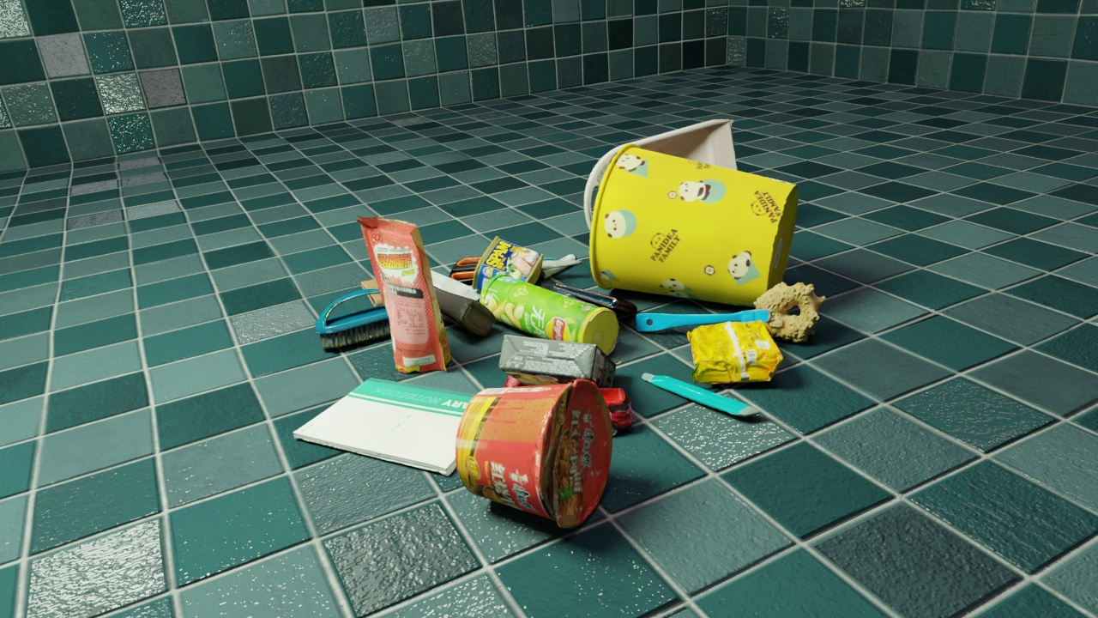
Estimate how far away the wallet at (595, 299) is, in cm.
112.3
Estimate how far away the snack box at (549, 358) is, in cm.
94.3
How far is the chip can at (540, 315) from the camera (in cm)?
110.3
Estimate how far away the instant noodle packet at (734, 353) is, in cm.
99.1
